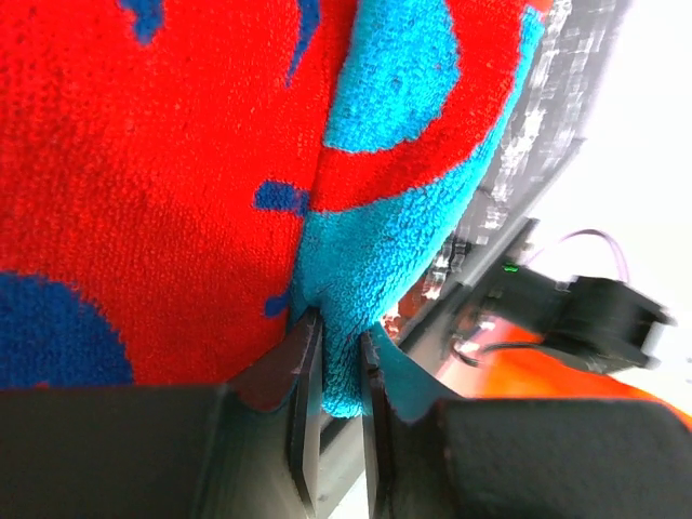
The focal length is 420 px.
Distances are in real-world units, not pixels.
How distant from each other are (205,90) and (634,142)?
0.661m

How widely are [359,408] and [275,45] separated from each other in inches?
4.14

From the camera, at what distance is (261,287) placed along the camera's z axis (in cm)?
12.9

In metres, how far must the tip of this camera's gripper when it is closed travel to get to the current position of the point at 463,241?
0.211

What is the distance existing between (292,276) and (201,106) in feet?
0.203

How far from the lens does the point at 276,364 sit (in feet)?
0.300

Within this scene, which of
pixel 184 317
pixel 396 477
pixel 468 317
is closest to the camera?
pixel 396 477

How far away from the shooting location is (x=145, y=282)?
0.326 feet

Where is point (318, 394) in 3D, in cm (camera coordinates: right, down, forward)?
(-0.8, 3.6, 11.5)

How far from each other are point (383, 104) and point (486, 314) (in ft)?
1.269

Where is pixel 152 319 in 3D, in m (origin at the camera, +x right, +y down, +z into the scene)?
(-0.049, 0.014, 0.105)

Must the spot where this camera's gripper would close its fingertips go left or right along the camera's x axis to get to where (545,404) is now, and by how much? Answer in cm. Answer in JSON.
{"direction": "right", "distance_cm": 1.7}

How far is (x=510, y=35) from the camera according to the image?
0.114 meters

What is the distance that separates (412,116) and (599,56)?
44.1 centimetres

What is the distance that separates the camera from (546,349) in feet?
1.362

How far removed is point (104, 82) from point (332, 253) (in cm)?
7.3

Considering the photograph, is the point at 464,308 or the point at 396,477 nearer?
the point at 396,477

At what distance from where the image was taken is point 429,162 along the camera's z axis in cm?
12.3

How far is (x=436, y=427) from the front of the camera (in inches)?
1.68

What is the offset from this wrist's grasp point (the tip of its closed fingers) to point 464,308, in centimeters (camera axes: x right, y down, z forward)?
(11.5, 2.5, 26.0)

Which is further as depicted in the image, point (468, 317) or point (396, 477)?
point (468, 317)

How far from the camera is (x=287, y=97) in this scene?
111 mm

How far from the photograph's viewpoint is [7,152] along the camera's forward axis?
0.073 meters

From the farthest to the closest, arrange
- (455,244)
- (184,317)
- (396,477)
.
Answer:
(455,244)
(184,317)
(396,477)

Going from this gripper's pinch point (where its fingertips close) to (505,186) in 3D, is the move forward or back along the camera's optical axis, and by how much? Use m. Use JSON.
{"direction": "forward", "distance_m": 0.217}

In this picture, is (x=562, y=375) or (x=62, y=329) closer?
(x=62, y=329)

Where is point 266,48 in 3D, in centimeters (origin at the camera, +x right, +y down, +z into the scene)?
(-1.9, -5.2, 10.0)
